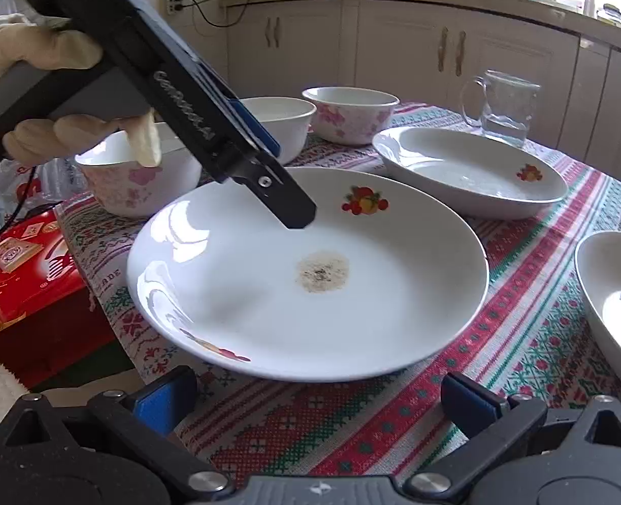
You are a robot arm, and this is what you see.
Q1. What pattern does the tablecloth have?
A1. It has red, green and white stripes with small decorative motifs.

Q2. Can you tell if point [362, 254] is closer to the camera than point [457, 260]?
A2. No.

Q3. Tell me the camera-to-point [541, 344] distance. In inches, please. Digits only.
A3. 6.7

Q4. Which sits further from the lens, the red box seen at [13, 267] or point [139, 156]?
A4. red box seen at [13, 267]

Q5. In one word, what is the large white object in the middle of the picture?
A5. Plate

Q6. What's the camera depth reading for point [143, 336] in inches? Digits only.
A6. 6.9

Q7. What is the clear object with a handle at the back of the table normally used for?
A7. It is normally used for holding drinks.

